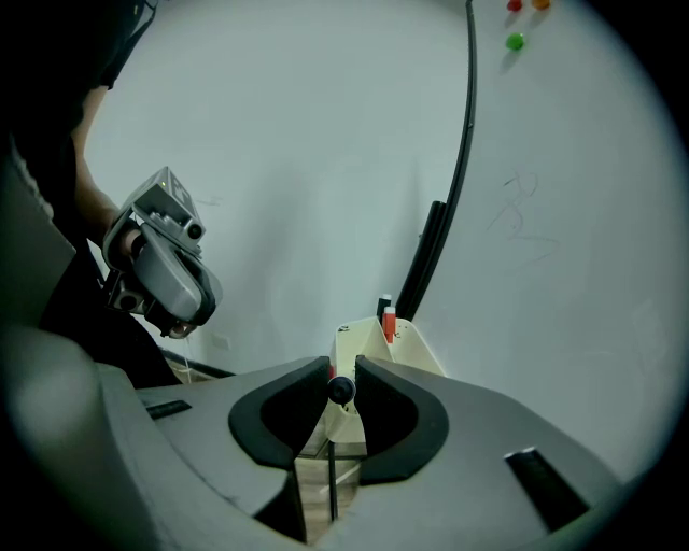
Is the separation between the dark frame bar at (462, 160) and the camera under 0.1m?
no
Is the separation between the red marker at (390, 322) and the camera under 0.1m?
no
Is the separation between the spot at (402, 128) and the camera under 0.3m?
no
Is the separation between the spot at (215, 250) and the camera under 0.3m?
no
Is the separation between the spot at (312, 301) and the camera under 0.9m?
yes
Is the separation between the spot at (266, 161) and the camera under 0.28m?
no
